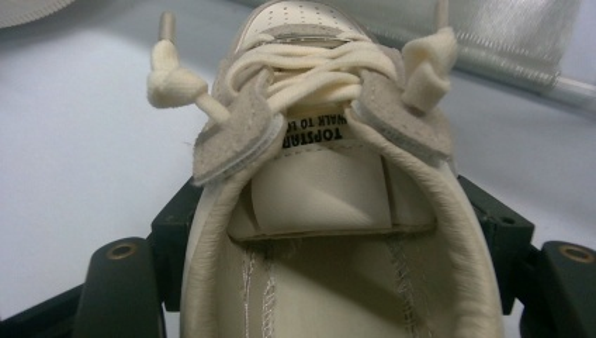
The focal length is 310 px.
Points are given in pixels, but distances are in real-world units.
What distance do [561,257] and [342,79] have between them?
0.193 feet

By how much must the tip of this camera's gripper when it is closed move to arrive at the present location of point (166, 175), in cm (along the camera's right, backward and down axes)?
(-7.4, -3.9, -0.6)

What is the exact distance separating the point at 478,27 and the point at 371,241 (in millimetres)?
171

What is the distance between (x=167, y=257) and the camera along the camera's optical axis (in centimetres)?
7.0

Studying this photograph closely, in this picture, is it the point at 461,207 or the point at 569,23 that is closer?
the point at 461,207

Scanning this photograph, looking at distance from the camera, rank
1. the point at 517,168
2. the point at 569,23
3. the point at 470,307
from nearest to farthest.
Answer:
the point at 470,307 < the point at 517,168 < the point at 569,23

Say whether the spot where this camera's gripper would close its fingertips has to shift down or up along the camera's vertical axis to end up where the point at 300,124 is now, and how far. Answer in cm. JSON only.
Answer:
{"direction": "up", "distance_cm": 1.9}

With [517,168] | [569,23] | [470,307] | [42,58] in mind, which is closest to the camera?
[470,307]

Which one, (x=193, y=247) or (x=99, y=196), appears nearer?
(x=193, y=247)

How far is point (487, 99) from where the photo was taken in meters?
0.158

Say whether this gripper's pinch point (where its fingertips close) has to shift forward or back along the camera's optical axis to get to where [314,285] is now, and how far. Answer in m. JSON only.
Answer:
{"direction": "back", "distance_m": 0.032}

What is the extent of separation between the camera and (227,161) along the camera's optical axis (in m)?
0.064

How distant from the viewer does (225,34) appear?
7.93 inches

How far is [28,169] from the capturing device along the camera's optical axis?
0.526ft

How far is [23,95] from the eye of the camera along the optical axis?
18.9cm

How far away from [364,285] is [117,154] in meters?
0.144

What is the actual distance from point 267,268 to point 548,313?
0.062m

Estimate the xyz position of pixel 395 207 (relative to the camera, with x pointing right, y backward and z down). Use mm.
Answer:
(23, -71, 9)

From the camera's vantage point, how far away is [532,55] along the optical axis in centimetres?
16.7

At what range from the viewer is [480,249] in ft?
0.205

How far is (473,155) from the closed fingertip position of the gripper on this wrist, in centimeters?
8.1

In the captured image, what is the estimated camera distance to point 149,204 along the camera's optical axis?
14.4 centimetres

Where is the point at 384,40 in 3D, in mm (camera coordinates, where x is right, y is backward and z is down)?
(52, -181, -77)

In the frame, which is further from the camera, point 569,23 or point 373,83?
point 569,23

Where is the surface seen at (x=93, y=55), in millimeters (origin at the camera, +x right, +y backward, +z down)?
(-136, -203, -77)

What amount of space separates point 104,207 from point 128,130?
4.6cm
